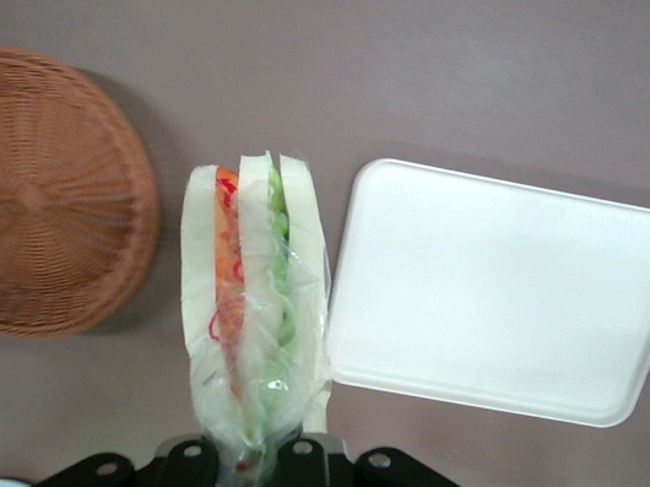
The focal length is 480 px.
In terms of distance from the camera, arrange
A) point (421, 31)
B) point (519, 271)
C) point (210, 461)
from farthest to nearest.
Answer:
point (519, 271), point (421, 31), point (210, 461)

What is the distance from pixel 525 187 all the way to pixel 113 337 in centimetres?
50.1

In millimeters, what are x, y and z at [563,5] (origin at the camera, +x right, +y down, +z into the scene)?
(236, -235, 473)

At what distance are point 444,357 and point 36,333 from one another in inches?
17.80

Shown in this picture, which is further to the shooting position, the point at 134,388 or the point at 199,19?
the point at 134,388

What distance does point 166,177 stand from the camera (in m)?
0.517

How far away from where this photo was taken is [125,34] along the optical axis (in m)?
0.485

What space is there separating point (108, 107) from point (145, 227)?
11.9cm

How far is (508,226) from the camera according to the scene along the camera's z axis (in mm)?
522

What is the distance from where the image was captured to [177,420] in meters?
0.585

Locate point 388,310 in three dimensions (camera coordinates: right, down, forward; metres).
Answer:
(0.072, 0.077, 0.544)

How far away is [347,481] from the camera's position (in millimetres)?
110

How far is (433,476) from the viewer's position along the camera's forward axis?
4.09 inches

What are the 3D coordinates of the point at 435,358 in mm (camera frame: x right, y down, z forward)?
(130, 136, 557)

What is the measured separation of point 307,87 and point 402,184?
0.143 m

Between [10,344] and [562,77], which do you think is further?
[10,344]

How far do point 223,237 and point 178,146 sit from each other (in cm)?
37.1

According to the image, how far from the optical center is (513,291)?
0.538m

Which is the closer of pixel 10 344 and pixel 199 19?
pixel 199 19

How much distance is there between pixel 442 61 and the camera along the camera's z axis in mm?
487

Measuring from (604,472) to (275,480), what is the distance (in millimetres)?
651

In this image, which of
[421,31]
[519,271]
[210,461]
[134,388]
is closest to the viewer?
[210,461]

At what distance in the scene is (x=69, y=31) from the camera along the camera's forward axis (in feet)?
1.591
